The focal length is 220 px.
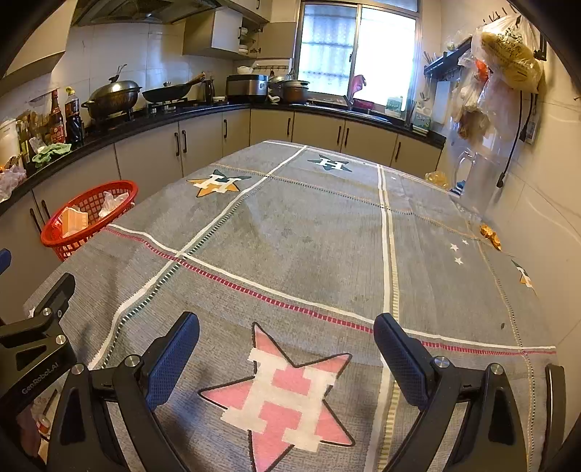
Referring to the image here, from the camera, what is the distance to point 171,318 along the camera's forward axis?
0.153m

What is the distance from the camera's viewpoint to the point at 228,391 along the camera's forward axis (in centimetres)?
11.8

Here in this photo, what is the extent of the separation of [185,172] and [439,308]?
1.260 meters

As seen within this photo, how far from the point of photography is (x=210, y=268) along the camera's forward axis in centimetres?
20.0

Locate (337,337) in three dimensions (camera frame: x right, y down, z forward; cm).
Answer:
(3.9, 6.6, 15.8)

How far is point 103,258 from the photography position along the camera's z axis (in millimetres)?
185

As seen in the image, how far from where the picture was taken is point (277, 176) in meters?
0.385

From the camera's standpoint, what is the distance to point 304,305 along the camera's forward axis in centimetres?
17.9

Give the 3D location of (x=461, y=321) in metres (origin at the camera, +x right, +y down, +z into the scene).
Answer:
(0.183, 0.074, 0.171)

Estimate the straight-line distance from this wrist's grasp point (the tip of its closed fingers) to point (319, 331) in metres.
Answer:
0.047

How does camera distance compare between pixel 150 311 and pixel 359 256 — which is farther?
pixel 359 256

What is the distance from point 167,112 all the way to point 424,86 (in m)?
1.917

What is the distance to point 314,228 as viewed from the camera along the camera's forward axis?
0.268 metres

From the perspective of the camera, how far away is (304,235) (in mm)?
255

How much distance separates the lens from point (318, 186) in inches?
14.62

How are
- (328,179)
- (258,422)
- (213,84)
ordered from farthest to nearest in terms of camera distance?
(213,84) > (328,179) > (258,422)

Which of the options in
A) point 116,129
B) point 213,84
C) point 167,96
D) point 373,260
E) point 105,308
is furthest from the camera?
point 213,84

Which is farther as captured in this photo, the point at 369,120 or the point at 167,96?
the point at 369,120

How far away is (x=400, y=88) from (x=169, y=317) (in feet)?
7.388

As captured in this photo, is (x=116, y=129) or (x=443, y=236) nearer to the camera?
(x=443, y=236)

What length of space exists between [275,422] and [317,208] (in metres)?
0.265

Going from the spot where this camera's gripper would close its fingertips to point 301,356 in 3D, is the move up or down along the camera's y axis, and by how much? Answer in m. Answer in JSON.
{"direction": "down", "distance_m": 0.037}

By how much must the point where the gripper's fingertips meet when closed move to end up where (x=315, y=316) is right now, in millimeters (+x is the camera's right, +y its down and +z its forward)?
(22, 16, 42)

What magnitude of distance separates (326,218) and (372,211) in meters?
0.088

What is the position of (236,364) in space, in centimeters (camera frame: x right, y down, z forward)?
(-3.4, 7.7, 13.4)

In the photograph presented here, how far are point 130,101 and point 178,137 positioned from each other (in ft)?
1.187

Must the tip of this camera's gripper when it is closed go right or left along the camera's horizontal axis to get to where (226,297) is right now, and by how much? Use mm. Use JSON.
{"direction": "left", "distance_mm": 51}
